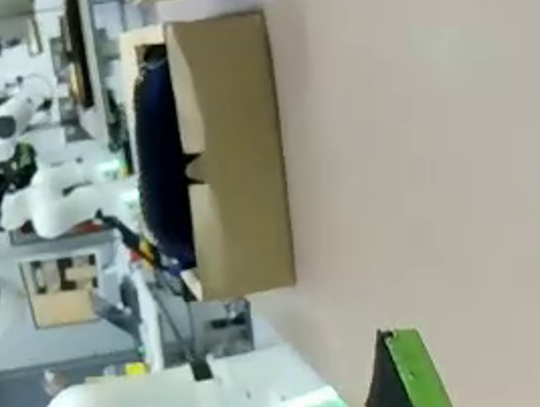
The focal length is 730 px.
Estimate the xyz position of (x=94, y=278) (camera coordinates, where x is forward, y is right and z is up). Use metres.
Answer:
(3.383, -0.817, -0.356)

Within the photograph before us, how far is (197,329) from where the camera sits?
8.842ft

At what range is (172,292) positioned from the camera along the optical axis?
2.60 m

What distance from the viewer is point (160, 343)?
2599 mm

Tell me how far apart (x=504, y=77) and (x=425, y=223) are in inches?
4.63

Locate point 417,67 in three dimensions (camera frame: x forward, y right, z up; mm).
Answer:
(386, 80, 71)

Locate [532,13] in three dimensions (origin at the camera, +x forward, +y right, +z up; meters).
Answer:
(0.284, 0.110, 0.075)

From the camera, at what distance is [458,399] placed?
400mm

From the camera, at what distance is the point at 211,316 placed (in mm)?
2708

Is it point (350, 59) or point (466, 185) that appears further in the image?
point (350, 59)

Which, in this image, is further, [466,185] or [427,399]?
[466,185]

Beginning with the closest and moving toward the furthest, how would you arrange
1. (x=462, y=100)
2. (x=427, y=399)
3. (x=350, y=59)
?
(x=427, y=399)
(x=462, y=100)
(x=350, y=59)

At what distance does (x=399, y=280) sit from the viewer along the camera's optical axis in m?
0.45

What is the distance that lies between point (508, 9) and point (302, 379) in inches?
27.88

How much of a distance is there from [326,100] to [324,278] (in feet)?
0.48

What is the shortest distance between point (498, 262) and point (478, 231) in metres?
0.02

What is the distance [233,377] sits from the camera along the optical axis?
0.93m

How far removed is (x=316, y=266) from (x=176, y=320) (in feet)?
6.96

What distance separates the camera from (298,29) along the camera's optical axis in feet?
1.77

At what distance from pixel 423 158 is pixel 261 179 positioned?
236 mm

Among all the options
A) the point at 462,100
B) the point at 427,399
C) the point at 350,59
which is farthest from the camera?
the point at 350,59

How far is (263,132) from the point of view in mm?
611
